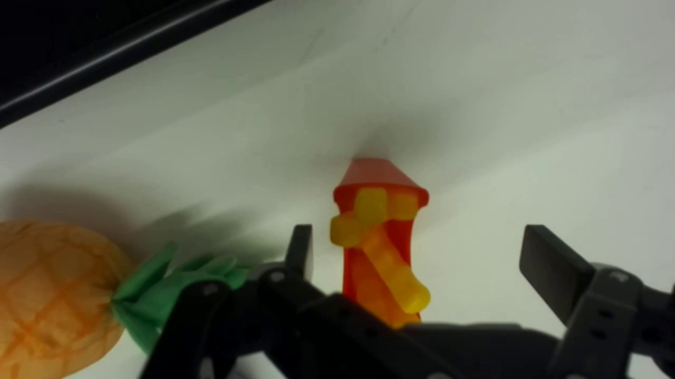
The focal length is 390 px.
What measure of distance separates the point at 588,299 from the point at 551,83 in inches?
5.54

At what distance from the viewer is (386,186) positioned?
0.524 feet

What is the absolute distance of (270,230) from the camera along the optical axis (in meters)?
0.229

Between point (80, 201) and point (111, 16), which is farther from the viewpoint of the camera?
point (80, 201)

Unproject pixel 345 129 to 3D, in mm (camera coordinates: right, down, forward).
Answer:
(3, -34, 209)

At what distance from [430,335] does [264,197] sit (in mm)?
148

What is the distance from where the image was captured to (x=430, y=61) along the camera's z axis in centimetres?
19.8

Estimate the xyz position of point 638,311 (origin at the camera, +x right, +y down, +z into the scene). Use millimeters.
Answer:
(73, 29, 94)

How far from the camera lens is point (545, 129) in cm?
20.8

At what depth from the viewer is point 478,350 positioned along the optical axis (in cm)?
8.8

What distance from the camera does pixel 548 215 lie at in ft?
0.734

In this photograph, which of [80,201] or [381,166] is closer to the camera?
[381,166]

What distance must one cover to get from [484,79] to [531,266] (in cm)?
10.0

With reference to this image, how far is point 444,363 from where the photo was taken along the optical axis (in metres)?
0.075

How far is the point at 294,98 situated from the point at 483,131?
103 mm

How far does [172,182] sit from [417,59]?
15.1 cm

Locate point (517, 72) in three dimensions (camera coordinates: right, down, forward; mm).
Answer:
(91, -61, 199)

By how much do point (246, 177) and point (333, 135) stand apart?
55 millimetres

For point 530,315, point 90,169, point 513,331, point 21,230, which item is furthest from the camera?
point 530,315

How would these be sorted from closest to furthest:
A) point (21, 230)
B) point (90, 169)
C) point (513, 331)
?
point (513, 331), point (21, 230), point (90, 169)

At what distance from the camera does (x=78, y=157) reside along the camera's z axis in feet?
0.713

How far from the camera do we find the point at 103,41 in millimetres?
175

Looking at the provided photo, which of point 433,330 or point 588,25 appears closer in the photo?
point 433,330
